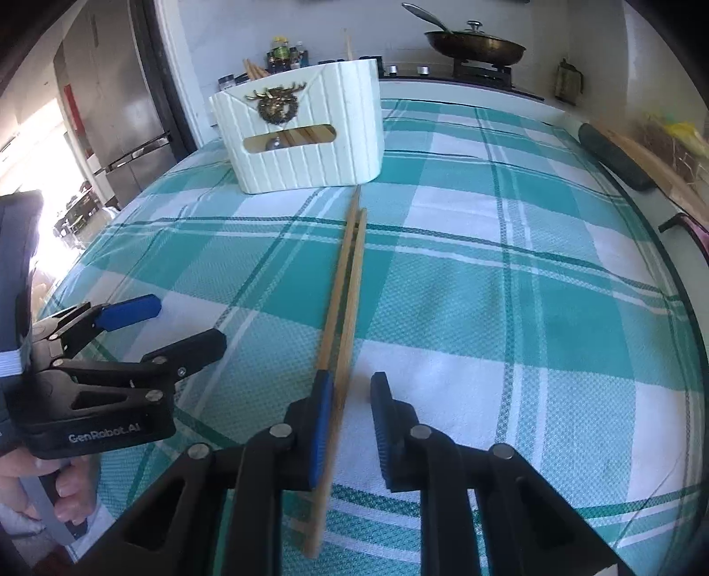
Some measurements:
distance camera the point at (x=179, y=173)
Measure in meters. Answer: 0.41 m
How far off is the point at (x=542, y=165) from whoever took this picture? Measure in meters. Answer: 0.26 m
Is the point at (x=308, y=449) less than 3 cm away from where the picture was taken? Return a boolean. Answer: false
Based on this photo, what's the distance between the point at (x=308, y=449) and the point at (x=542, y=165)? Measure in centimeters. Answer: 40 cm
